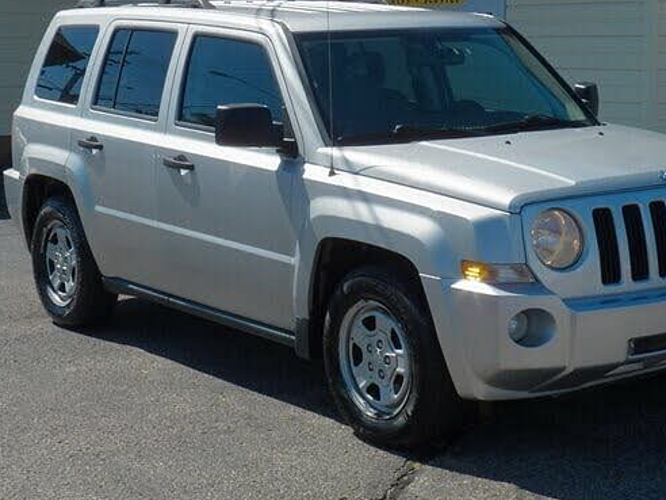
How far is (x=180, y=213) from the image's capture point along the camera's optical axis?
723 centimetres

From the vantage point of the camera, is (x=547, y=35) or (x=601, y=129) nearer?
(x=601, y=129)

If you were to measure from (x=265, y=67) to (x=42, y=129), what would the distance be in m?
2.12

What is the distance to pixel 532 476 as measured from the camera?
578 centimetres

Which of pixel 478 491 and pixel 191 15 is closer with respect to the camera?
pixel 478 491

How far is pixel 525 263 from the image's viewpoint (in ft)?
18.2

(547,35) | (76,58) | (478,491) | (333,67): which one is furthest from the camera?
(547,35)

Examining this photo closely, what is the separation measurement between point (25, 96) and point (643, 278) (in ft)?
15.1

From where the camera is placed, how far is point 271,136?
6447mm

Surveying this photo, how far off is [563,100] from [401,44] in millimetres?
931

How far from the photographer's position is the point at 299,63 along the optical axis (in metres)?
6.71

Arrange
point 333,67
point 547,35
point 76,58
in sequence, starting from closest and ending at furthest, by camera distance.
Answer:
point 333,67 < point 76,58 < point 547,35

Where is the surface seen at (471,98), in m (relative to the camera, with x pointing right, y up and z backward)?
(0.67, 0.73, -6.95)

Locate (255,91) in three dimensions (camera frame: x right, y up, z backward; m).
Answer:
(-0.37, 0.76, -6.96)

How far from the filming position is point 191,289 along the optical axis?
726 cm

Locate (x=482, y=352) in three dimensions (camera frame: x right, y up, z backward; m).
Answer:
(0.57, -0.40, -5.56)

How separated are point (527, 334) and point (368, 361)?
2.83ft

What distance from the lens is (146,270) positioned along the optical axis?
759 centimetres

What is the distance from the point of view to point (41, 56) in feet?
29.1

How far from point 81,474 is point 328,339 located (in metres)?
1.19

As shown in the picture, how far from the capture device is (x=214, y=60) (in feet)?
23.8

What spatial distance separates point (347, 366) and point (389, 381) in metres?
0.25

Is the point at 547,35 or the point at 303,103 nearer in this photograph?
the point at 303,103
